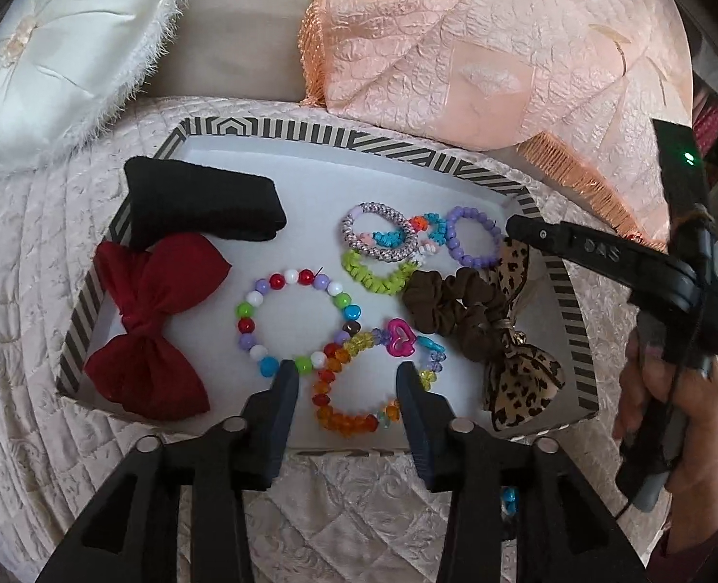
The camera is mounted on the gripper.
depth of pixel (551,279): 22.2 cm
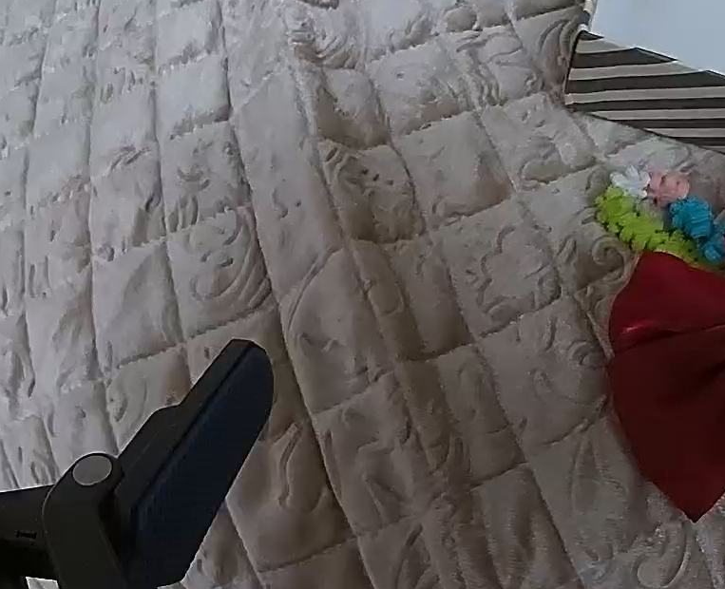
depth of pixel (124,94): 20.9 cm
